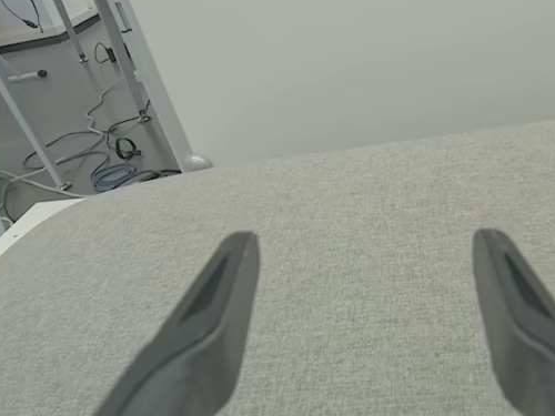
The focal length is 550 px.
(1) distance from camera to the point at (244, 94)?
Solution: 68.8 centimeters
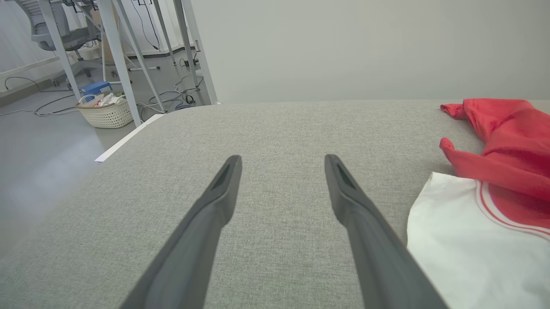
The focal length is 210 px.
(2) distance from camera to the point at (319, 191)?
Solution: 23.1 centimeters
